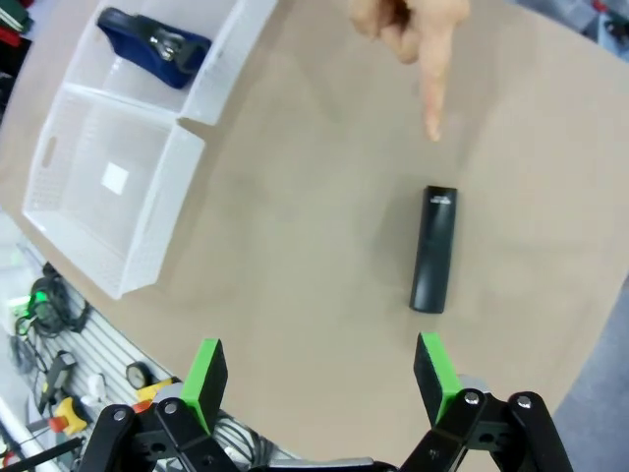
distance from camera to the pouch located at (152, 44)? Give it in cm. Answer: 33.0
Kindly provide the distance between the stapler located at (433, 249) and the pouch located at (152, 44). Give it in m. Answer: 0.368
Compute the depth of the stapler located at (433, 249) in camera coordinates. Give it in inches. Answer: 11.7
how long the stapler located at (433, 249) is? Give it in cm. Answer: 11.2
